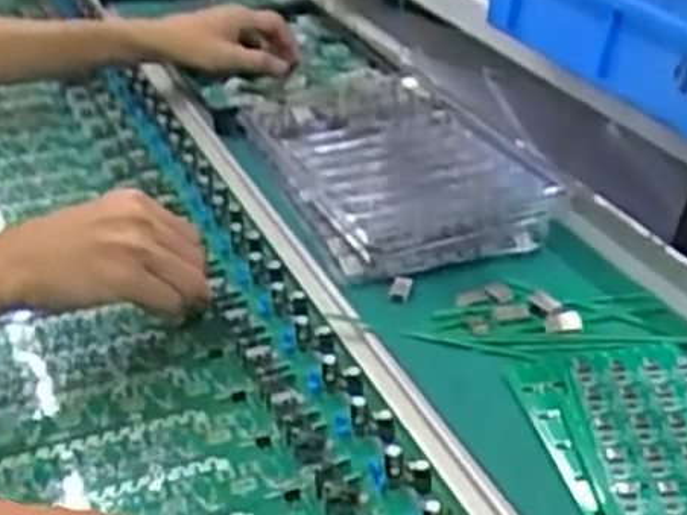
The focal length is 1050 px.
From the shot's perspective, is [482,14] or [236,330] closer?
[236,330]

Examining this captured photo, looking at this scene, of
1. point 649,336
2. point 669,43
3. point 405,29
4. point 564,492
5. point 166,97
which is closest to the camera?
point 564,492

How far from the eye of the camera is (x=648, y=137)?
0.969 m

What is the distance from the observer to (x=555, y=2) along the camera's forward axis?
35.73 inches

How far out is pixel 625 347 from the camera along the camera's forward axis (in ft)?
2.054

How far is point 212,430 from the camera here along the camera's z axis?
23.71 inches

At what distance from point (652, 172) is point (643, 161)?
0.014 metres

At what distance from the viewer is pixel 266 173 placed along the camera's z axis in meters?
0.879

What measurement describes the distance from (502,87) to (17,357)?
2.212 feet

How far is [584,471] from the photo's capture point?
0.529 m

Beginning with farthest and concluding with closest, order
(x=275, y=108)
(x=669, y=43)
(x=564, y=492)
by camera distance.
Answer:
(x=275, y=108), (x=669, y=43), (x=564, y=492)

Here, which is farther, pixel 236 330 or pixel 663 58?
pixel 663 58

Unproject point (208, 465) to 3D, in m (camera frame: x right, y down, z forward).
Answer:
(-0.073, 0.114, 0.572)

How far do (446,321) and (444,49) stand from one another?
685 mm

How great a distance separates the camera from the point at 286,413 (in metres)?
0.587

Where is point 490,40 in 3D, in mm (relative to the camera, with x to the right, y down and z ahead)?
(173, -254, 1237)

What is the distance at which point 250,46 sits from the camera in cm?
110.3

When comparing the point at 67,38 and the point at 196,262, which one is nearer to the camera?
the point at 196,262

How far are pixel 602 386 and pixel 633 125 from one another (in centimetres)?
47.6

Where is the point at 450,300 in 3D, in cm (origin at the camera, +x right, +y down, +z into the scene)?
(7.2, 2.9, 70.3)

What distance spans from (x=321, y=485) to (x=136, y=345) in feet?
0.688

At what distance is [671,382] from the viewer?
58.0 centimetres

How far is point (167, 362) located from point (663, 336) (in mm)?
311
